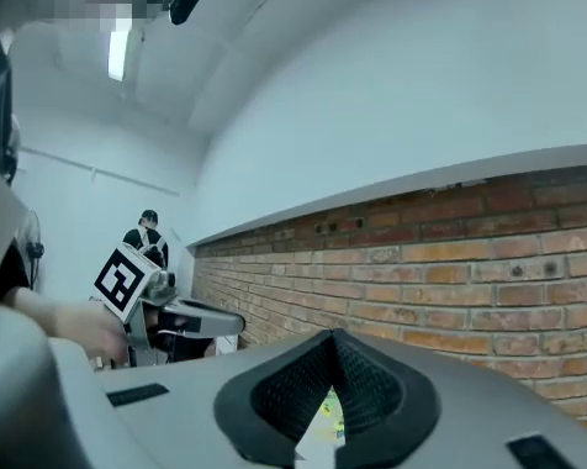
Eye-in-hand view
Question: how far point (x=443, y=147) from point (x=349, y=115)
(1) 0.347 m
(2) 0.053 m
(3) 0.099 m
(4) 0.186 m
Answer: 1

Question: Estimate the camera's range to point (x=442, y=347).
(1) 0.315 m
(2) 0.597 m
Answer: 1

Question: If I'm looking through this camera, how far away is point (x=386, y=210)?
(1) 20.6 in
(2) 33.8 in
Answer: 1

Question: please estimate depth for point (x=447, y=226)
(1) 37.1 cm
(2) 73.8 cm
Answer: 1

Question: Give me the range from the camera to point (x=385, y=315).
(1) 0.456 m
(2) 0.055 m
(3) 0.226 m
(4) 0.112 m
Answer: 1

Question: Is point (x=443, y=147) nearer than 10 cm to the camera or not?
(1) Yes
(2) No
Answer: 2

